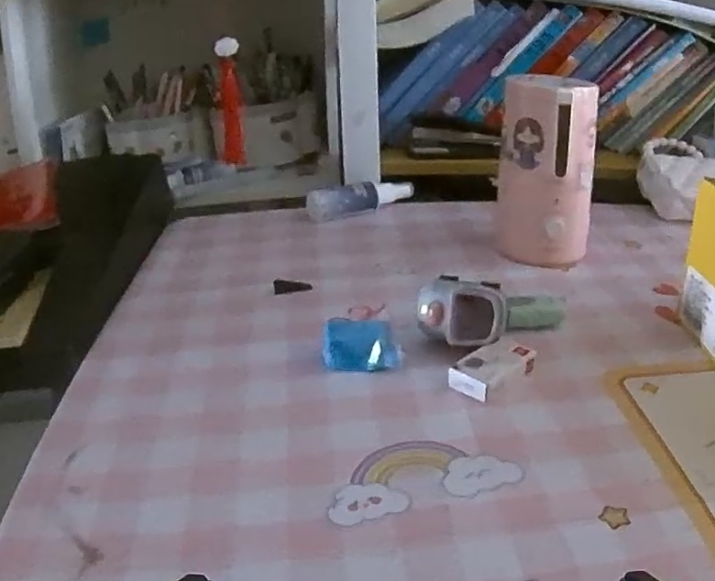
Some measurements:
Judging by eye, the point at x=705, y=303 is 0.45 m from the camera.
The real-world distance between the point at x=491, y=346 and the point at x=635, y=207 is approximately 0.42 m.
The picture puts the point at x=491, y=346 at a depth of 0.43 m.
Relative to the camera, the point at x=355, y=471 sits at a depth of 0.35 m.
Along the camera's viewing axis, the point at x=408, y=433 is 0.38 m out.
